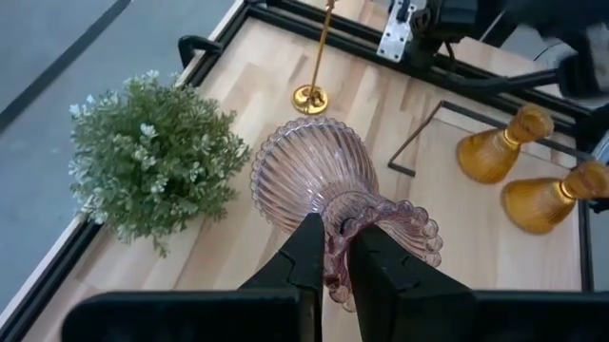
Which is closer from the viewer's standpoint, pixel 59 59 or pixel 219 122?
pixel 219 122

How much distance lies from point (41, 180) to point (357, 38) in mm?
1406

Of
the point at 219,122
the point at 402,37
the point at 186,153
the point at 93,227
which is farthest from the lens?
the point at 402,37

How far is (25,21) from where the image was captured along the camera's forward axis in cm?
159.2

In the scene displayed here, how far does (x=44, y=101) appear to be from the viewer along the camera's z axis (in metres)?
1.42

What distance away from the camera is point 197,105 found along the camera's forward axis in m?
0.34

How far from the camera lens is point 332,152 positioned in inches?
5.40

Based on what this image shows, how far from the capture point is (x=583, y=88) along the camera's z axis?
0.25 meters

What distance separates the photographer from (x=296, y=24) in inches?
25.20

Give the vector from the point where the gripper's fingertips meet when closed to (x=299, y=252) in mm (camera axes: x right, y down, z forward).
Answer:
(-12, 0, -34)

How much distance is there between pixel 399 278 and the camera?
0.206 ft

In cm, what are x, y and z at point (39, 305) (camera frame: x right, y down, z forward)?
(-33.7, 16.6, 38.4)

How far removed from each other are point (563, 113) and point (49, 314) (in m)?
0.94

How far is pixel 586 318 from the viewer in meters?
0.04

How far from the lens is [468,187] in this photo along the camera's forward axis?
0.37 metres

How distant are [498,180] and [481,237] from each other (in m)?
0.08

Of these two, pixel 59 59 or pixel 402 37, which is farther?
pixel 59 59

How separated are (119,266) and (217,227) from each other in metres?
0.14

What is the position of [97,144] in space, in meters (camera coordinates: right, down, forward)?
(-0.189, -0.026, 0.275)

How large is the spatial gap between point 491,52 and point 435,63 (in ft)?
0.56

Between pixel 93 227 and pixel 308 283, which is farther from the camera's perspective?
pixel 93 227

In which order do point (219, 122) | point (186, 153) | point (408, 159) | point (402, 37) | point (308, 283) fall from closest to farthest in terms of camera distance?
point (308, 283), point (186, 153), point (219, 122), point (408, 159), point (402, 37)

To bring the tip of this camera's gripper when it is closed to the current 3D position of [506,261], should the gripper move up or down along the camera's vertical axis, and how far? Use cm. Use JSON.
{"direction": "down", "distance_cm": 7.9}

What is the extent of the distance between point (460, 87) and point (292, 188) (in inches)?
24.07

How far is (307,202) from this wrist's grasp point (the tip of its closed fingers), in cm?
1.8

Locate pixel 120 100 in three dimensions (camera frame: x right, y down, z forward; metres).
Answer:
(-0.176, -0.070, 0.288)

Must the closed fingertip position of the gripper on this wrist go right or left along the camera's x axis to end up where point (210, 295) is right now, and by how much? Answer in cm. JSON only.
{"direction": "left", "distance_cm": 2.1}
